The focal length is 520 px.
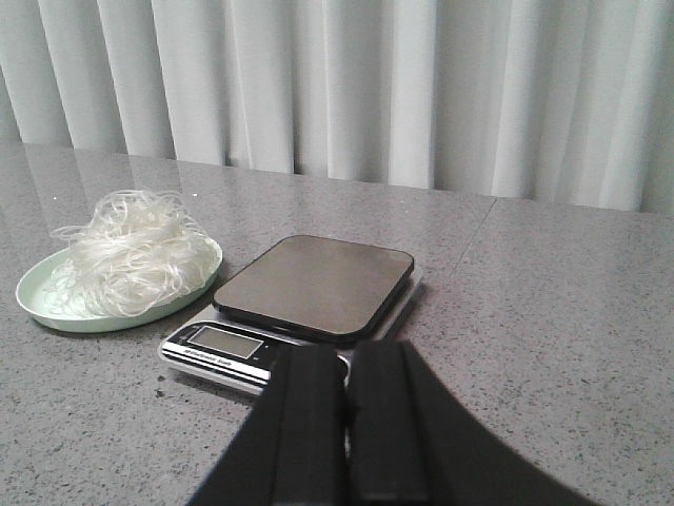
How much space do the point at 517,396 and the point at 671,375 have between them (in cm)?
11.3

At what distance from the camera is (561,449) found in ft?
1.021

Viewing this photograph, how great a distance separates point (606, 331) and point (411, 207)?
31.4 cm

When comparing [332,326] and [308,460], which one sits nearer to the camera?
[308,460]

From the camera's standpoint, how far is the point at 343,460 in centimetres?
7.6

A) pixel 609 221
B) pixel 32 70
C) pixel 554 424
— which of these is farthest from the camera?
pixel 32 70

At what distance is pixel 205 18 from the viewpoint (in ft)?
2.659

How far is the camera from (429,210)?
0.670 meters

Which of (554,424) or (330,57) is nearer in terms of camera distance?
(554,424)

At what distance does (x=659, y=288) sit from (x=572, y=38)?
32.1 centimetres

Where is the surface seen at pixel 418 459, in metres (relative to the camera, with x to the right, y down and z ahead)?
(0.012, 0.032, 0.076)

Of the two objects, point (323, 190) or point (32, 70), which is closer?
point (323, 190)

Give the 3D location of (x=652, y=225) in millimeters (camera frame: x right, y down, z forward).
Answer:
(364, -18, 599)

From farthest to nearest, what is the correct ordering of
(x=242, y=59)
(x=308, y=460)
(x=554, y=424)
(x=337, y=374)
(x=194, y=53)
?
1. (x=194, y=53)
2. (x=242, y=59)
3. (x=554, y=424)
4. (x=337, y=374)
5. (x=308, y=460)

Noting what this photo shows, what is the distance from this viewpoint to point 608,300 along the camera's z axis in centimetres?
45.7

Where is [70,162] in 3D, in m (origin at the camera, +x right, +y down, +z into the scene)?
(-0.477, -0.141, 0.945)

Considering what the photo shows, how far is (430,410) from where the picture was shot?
83 millimetres

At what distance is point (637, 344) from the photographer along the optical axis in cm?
39.9

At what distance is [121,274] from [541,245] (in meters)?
0.422

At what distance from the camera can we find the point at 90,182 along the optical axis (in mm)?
828

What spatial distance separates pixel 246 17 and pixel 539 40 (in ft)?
1.326

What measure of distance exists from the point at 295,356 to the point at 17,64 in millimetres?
1139

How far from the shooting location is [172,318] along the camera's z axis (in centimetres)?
45.3
